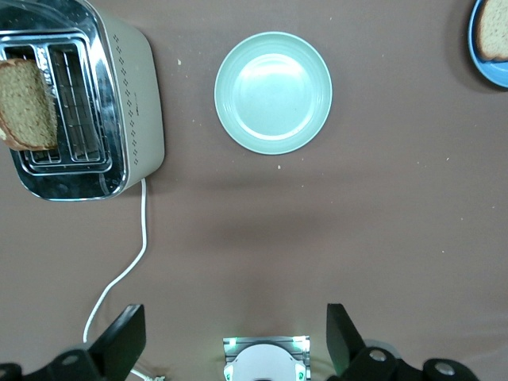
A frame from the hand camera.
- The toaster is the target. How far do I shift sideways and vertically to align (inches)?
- left 6 inches, then up 7 inches
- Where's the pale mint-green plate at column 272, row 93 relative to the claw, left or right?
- right
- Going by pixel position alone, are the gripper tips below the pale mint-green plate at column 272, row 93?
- yes
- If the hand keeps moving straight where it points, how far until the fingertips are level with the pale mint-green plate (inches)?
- 15 inches
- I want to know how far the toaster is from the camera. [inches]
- 17 inches
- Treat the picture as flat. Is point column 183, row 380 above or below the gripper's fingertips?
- below
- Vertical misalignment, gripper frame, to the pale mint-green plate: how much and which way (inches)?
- up 8 inches
